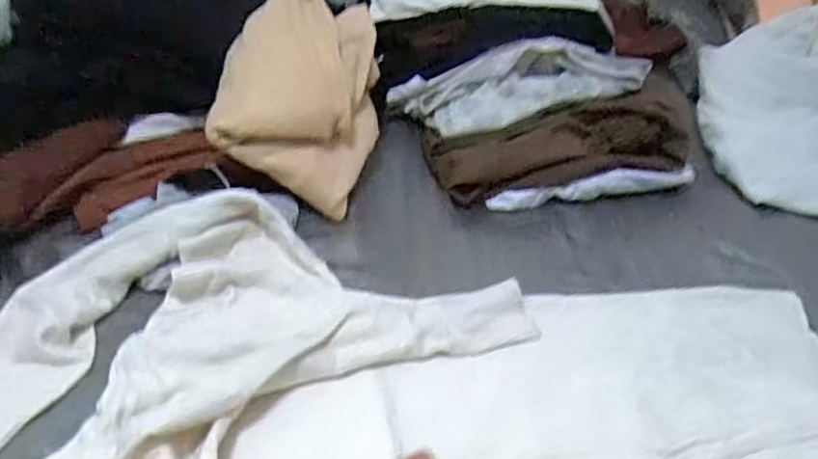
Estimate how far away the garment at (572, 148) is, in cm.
72.8
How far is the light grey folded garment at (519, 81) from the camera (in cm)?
76.6
